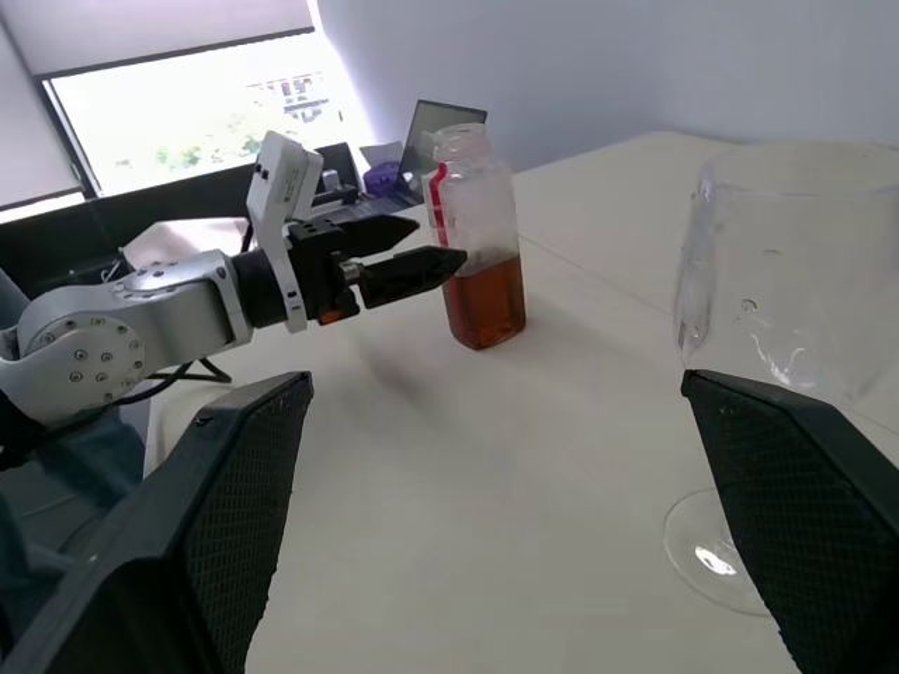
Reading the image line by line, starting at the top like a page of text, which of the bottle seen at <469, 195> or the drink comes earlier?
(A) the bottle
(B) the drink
A
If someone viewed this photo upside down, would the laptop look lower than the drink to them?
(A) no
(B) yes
B
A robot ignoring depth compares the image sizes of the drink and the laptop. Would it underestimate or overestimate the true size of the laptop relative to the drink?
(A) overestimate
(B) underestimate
B
